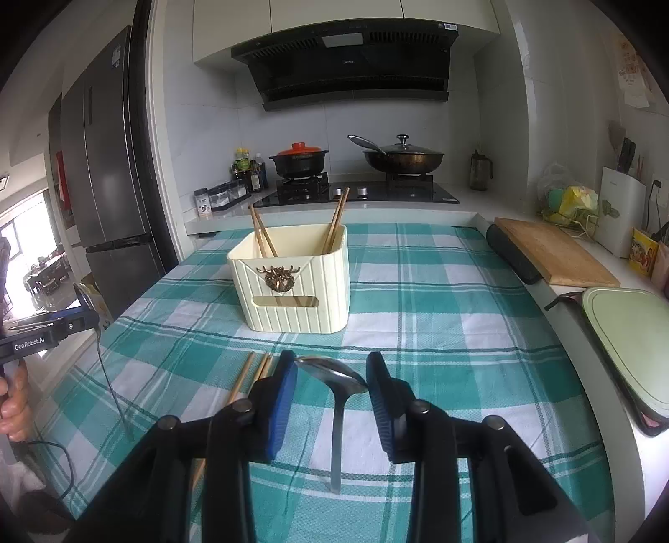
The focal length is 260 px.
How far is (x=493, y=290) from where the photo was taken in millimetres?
417

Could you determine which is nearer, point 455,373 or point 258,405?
point 258,405

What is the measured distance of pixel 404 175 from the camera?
887 mm

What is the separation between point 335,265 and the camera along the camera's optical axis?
1.049ft

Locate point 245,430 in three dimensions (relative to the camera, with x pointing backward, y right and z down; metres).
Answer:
(-0.065, -0.025, 0.042)

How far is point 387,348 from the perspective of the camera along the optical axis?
335 millimetres

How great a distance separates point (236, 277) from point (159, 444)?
0.31 metres

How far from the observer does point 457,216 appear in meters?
0.68

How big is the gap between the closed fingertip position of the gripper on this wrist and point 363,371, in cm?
19.1

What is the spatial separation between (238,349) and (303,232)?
21.7cm

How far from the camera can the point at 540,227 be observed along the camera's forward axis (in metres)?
0.49

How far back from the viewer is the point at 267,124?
1.14m

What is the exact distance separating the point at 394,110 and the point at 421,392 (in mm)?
1245

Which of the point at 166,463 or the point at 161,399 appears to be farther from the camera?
the point at 161,399

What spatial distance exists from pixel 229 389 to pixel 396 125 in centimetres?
127.2

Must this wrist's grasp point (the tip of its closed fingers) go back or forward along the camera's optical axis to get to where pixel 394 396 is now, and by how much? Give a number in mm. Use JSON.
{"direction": "back", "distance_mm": 50}

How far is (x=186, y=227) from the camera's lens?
87.7 cm

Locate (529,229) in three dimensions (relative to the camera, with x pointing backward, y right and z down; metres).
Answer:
(-0.476, 0.489, -0.147)

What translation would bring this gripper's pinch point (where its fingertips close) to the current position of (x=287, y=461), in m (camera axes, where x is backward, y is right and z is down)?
(-0.081, -0.044, 0.135)

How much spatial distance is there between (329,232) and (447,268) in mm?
268

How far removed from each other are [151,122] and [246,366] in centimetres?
91.1

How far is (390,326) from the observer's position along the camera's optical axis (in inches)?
14.64

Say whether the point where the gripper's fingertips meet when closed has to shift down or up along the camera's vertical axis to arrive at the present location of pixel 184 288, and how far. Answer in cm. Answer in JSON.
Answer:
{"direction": "up", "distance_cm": 3.7}

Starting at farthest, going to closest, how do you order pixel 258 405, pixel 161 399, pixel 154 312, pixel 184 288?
pixel 184 288, pixel 154 312, pixel 161 399, pixel 258 405

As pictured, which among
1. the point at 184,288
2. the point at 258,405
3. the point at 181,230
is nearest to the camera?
the point at 258,405

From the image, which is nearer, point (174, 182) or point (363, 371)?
point (363, 371)

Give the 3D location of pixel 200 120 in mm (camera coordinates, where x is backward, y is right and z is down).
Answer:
(-838, -568, -734)
